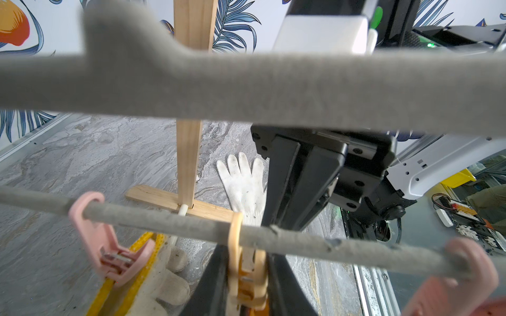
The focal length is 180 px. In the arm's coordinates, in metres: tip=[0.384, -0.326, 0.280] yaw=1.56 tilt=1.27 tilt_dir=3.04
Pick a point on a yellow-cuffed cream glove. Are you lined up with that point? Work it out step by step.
Yellow-cuffed cream glove: at (161, 284)
Going straight down, the gripper lands at: (249, 249)
Offset right in the picture ≈ -0.066 m
Offset up in the picture ≈ 0.025 m, ignoring height (the point only appears below the landing spot because of the viewpoint)
Picture right, in the arm's axes = (cos(yaw), sin(yaw)) = (cos(1.56), sin(1.56)) = (0.011, 1.000)
Picture up, in the arm's axes = (-sin(yaw), cos(yaw)) = (-1.000, 0.011)
Move = offset right * picture right + offset up * picture up = -0.066 * (0.011, 1.000) + 0.025 * (-1.000, 0.011) = (-0.026, -0.066) m
Goal = tip + move = (0.384, -0.326) + (-0.026, -0.066) = (0.358, -0.392) m
Distance to move = sqrt((-0.026)^2 + (-0.066)^2) = 0.071 m
Lined up (within 0.02 m)? 0.071 >= 0.02, so no
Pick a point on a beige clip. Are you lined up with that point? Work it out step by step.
Beige clip: at (235, 246)
Going straight down, the gripper lands at: (249, 249)
Offset right in the picture ≈ -0.012 m
Offset up in the picture ≈ -0.006 m
Picture right, in the arm's axes = (cos(yaw), sin(yaw)) = (cos(1.56), sin(1.56)) = (0.011, 1.000)
Picture up, in the arm's axes = (-sin(yaw), cos(yaw)) = (-1.000, 0.011)
Move = offset right * picture right + offset up * picture up = -0.012 * (0.011, 1.000) + (-0.006) * (-1.000, 0.011) = (0.006, -0.012) m
Goal = tip + move = (0.384, -0.326) + (0.006, -0.012) = (0.390, -0.338) m
Distance to move = sqrt(0.006^2 + (-0.012)^2) = 0.013 m
Lined up (within 0.02 m)? 0.013 < 0.02, so yes
